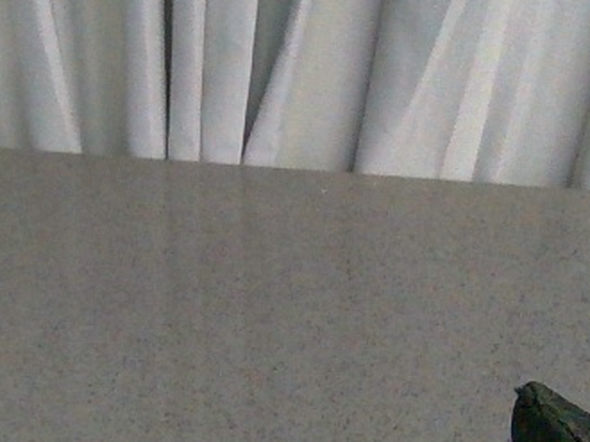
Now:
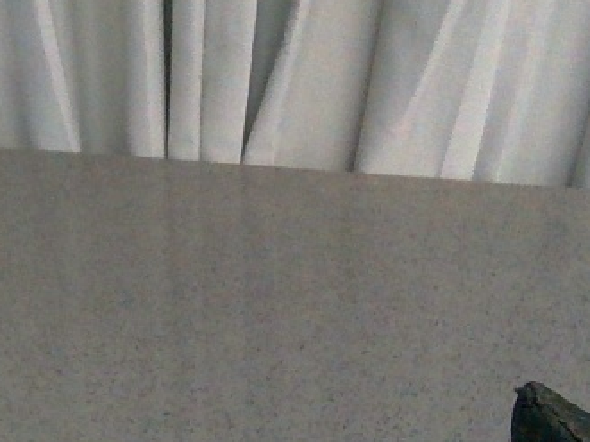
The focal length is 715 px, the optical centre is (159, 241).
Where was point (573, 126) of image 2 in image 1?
[572, 127]
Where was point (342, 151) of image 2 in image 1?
[341, 152]
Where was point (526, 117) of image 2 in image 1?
[525, 118]
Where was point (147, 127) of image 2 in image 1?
[147, 128]
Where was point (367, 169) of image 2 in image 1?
[366, 170]
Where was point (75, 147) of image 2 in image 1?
[76, 148]
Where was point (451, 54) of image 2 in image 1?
[451, 56]
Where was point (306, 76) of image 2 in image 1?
[306, 77]
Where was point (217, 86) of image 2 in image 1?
[217, 87]
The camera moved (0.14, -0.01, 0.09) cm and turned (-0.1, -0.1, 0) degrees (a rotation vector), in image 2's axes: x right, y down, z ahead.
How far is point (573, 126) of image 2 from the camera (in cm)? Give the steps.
Same point in image 1: (572, 127)
Lens distortion: small
Without the rotation = (572, 127) rotated by (0.1, 0.1, 0) degrees = (574, 126)
Shift in x = 574 - 573 = 1 px, too small to triangulate
Depth ≈ 60.1 cm
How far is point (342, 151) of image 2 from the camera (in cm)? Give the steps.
Same point in image 1: (341, 152)
Lens distortion: small
Without the rotation = (341, 152) rotated by (0.1, 0.1, 0) degrees = (342, 151)
Shift in x = 342 - 342 = 0 px, too small to triangulate
Depth ≈ 65.9 cm
